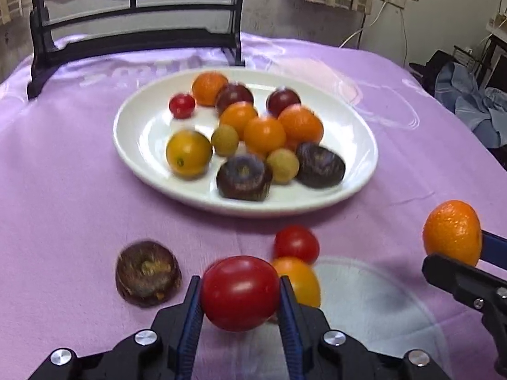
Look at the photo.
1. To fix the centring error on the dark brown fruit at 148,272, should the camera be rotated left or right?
left
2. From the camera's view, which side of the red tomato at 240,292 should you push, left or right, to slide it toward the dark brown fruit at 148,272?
right
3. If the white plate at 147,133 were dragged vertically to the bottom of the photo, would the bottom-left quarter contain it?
yes
